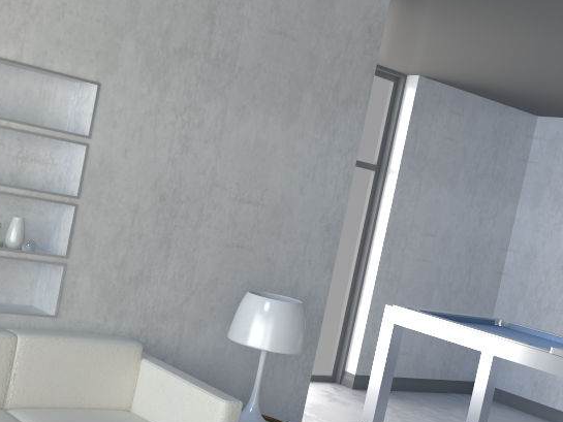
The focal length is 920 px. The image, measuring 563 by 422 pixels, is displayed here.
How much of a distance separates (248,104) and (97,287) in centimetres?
109

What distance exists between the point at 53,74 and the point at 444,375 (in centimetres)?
522

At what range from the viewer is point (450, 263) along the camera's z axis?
7792 mm

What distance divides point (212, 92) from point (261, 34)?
14.6 inches

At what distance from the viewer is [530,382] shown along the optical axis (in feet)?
25.8

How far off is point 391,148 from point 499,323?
1.63 m

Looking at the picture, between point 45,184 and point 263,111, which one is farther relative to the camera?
point 263,111

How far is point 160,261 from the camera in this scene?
402cm

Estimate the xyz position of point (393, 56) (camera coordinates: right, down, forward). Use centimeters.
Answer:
(78, -109, 662)

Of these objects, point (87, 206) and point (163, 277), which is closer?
point (87, 206)

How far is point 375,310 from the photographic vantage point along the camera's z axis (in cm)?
730

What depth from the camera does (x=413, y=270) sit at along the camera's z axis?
7.51 m

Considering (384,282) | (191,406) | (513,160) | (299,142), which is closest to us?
(191,406)

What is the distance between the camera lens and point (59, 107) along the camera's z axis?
151 inches

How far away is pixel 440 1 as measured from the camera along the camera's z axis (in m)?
4.83

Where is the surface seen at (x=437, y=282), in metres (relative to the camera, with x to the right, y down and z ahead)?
(1.29, 0.59, 7.72)

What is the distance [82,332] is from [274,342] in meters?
0.82

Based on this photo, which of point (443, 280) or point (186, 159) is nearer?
point (186, 159)

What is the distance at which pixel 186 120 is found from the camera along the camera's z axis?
4006mm

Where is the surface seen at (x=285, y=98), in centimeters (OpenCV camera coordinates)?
(2, -53, 434)

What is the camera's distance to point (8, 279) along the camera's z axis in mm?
3798

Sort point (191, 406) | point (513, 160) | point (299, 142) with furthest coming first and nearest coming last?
point (513, 160) > point (299, 142) > point (191, 406)

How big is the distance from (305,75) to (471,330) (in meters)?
1.98
